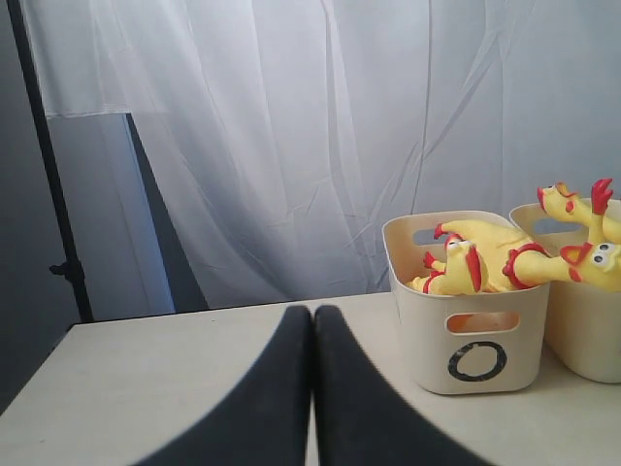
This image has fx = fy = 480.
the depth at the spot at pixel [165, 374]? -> 68.0cm.
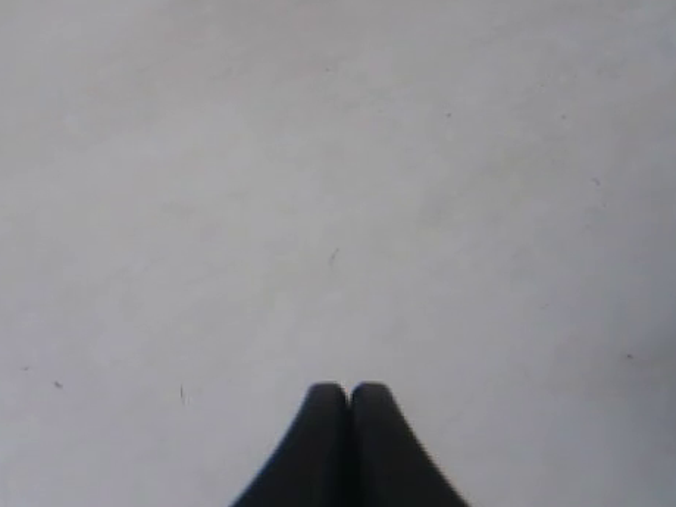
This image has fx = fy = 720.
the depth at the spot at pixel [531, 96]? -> 33.8cm.
